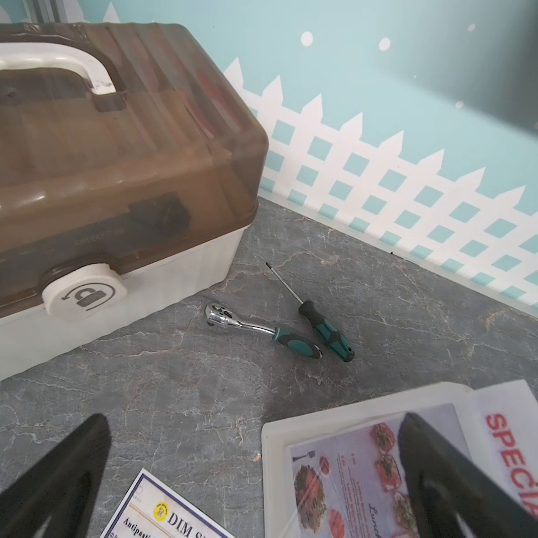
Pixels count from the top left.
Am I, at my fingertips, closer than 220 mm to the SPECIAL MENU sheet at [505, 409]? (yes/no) Yes
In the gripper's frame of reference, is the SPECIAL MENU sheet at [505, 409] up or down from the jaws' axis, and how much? Down: 43 mm
